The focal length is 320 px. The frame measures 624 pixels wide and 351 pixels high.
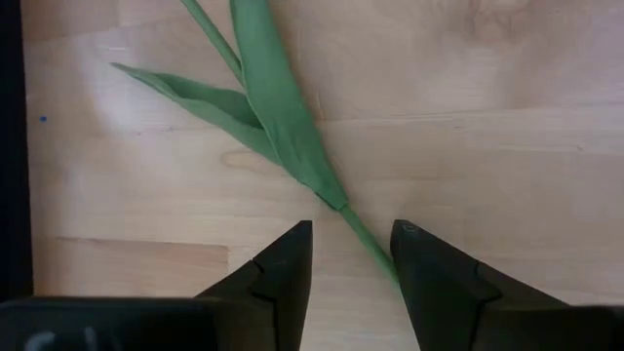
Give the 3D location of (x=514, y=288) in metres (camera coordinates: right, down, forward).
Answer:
(0.038, 0.021, 0.060)

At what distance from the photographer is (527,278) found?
9.5cm

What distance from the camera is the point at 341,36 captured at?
10.7 centimetres

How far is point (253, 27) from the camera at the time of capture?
11.2cm

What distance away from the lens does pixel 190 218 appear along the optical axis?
0.13m

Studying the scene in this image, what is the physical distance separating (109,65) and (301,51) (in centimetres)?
8.7

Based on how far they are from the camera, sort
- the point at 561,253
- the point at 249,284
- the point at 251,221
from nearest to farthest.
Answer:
the point at 249,284
the point at 561,253
the point at 251,221

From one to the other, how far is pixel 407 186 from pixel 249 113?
6.3 cm

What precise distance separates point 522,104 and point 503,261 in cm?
4.8

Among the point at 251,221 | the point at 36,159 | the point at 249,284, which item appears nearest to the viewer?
the point at 249,284

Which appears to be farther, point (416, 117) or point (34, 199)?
point (34, 199)

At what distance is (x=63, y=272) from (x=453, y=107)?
0.18 meters

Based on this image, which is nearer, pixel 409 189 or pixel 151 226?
pixel 409 189

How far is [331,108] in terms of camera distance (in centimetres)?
10.9

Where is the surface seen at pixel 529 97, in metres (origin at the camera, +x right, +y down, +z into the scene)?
(0.064, -0.024, 0.093)

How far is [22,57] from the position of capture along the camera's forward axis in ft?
0.48

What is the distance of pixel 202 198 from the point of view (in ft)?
0.41

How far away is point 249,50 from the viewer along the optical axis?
0.11m

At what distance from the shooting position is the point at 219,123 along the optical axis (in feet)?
0.40

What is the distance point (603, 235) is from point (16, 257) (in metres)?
0.23

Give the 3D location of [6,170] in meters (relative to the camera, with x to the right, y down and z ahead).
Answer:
(-0.142, -0.004, 0.144)

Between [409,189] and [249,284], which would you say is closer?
[249,284]

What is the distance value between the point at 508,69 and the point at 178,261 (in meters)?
0.14
